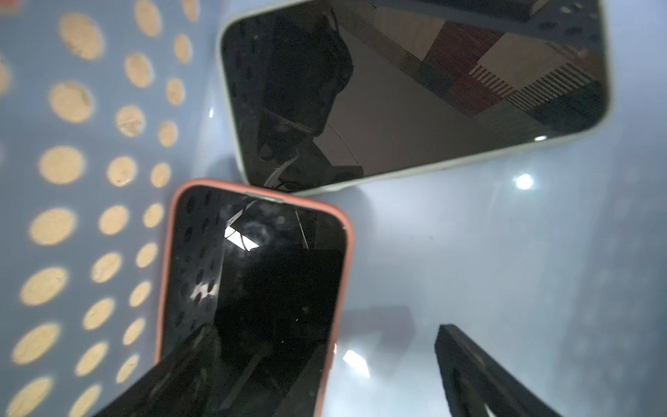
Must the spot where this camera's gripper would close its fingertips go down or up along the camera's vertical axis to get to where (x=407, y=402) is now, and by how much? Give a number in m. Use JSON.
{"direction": "down", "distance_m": 0.038}

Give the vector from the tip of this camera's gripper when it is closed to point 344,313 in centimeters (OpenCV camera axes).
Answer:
(0.6, -0.3, 1.6)

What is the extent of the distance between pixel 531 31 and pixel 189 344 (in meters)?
0.166

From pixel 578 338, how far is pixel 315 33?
0.567 feet

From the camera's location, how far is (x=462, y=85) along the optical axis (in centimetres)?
9.2

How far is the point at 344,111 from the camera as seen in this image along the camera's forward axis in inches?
3.83

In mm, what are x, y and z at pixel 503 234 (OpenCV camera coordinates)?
(78, 12, 105)

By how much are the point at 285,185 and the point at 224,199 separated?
0.027 m

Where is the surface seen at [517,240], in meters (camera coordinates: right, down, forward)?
(0.084, 0.014, 0.105)

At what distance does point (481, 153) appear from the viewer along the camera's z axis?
9.6cm

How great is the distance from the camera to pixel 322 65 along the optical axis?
0.314 feet

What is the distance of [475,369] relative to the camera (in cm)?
7.3

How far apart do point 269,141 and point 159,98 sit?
4.0cm

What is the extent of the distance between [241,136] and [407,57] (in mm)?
75

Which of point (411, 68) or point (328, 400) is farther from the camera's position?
point (328, 400)

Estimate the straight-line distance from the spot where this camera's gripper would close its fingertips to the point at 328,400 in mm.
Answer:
42

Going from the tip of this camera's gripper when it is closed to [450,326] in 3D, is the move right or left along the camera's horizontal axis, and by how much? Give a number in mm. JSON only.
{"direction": "right", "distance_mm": 46}

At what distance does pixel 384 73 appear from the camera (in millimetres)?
94

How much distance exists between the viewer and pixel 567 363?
110 millimetres

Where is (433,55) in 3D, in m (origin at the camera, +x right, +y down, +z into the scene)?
(0.041, -0.056, 0.092)

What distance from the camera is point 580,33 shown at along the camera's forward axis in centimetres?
9.0

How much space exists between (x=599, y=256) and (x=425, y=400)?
100mm

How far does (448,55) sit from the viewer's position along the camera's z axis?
0.092m
